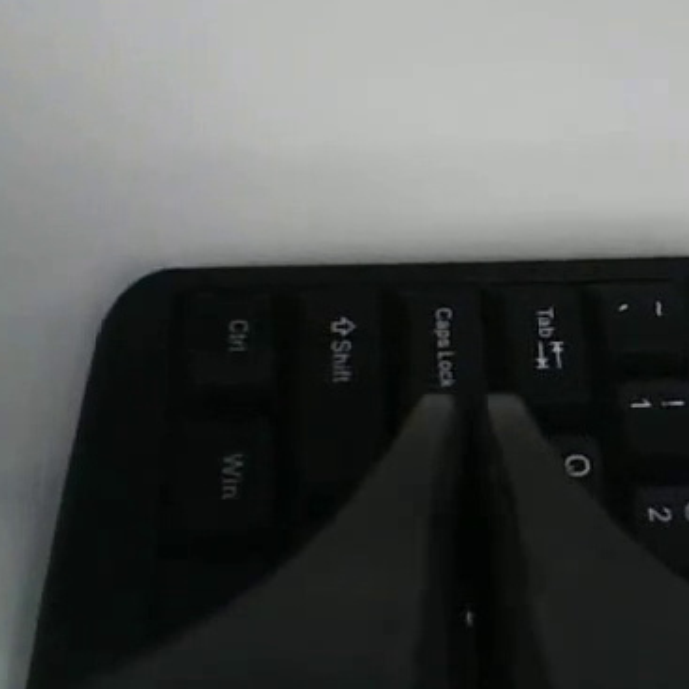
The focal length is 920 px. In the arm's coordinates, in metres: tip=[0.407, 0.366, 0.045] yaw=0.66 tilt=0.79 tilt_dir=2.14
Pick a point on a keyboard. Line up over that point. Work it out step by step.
Keyboard: pixel (252, 391)
Where the gripper would land: (432, 557)
Offset right in the picture: about -0.035 m
Offset up in the picture: about 0.026 m
Picture right, in the arm's axes = (cos(yaw), sin(yaw)) = (cos(0.66), sin(0.66)) = (0.790, 0.613)
Picture up, in the arm's axes = (-sin(yaw), cos(yaw)) = (-0.613, 0.790)
Move = offset right * picture right + offset up * picture up = -0.035 * (0.790, 0.613) + 0.026 * (-0.613, 0.790) = (-0.044, -0.001) m
Goal = tip + move = (0.407, 0.366) + (-0.044, -0.001) = (0.363, 0.365) m
Distance to move = sqrt((-0.044)^2 + (-0.001)^2) = 0.044 m
Lined up already (within 0.02 m)? 0.044 >= 0.02, so no
